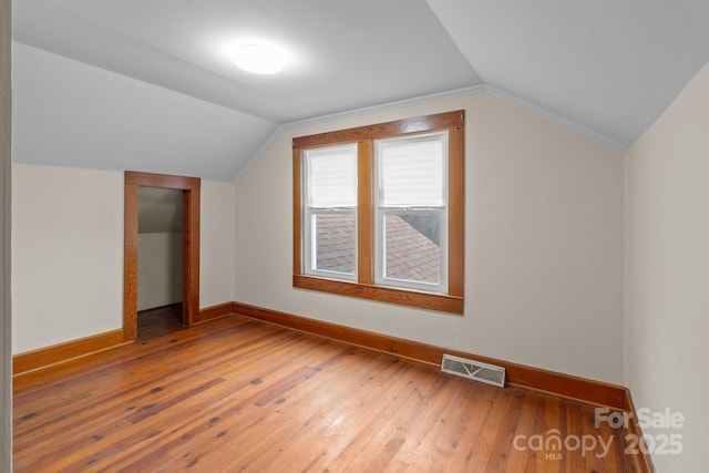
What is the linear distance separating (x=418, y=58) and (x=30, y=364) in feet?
12.3

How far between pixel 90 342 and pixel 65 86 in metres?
2.17

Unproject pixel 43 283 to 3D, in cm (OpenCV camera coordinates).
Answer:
(-258, 39, 302)

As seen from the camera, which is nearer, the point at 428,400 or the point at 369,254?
the point at 428,400

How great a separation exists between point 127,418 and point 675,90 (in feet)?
10.8

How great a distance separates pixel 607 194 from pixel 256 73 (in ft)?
8.20

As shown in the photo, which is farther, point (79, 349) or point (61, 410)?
point (79, 349)

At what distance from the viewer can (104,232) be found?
11.2ft

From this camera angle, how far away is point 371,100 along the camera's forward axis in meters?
3.18

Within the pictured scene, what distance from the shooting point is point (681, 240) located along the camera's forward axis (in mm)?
1397

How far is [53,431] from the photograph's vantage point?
2154 millimetres

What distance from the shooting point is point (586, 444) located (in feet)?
6.77

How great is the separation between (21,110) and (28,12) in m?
1.00

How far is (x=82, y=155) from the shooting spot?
3.10 m

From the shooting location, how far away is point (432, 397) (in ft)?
8.48

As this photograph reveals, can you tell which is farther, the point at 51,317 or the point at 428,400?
the point at 51,317

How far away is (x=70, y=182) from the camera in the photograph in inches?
124

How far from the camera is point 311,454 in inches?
77.9

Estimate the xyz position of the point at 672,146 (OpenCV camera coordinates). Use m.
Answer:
(1.30, -0.37, 1.49)

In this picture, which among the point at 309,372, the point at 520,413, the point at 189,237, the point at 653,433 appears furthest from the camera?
the point at 189,237

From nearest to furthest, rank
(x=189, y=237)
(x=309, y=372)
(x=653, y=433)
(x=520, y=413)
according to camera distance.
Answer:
(x=653, y=433)
(x=520, y=413)
(x=309, y=372)
(x=189, y=237)

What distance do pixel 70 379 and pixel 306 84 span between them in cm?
292

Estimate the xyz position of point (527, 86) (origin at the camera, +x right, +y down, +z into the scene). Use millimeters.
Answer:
(1076, -928, 2262)
